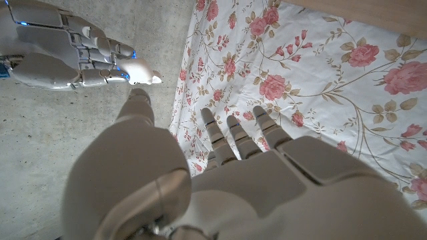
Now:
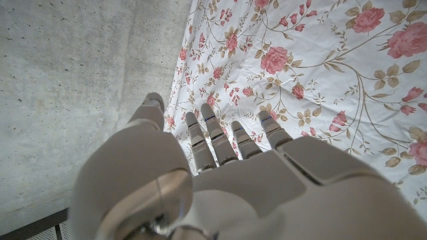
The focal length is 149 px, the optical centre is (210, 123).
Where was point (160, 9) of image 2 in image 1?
[158, 35]
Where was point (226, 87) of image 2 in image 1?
[226, 110]
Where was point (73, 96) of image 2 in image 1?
[79, 125]
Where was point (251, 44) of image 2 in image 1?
[248, 70]
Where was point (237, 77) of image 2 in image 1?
[237, 101]
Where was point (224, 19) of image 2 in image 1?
[221, 45]
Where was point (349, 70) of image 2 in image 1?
[347, 102]
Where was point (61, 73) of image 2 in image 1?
[66, 107]
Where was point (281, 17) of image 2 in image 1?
[277, 47]
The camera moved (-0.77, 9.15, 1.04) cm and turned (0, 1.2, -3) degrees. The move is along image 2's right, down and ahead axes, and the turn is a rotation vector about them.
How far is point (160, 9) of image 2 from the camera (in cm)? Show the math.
In image 1: (158, 35)
Lens distortion: small, but non-square pixels can throw off triangulation
Depth ≈ 71.5 cm
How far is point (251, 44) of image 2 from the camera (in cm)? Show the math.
In image 1: (248, 70)
Lens distortion: small, but non-square pixels can throw off triangulation
Depth ≈ 53.1 cm
